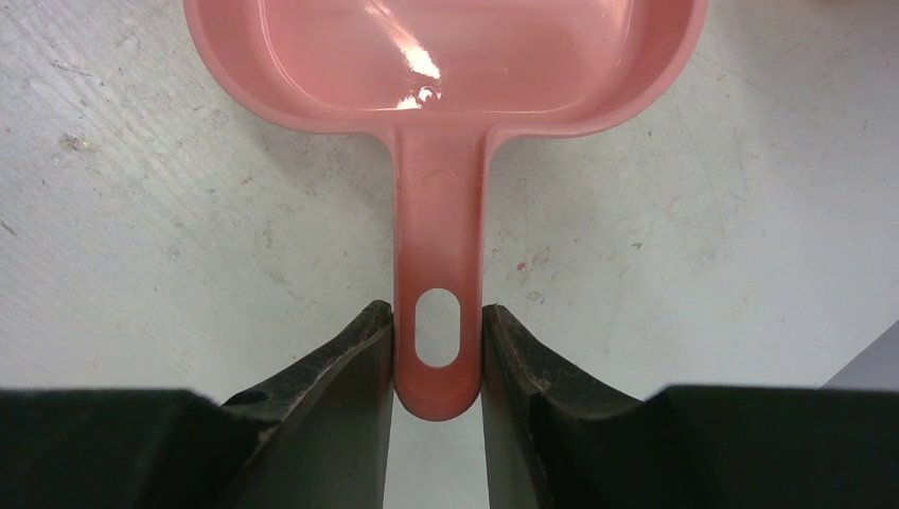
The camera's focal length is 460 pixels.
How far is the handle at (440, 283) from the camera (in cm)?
12.9
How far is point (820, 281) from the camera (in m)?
0.326
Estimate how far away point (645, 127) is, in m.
0.249
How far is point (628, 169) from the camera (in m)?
0.253
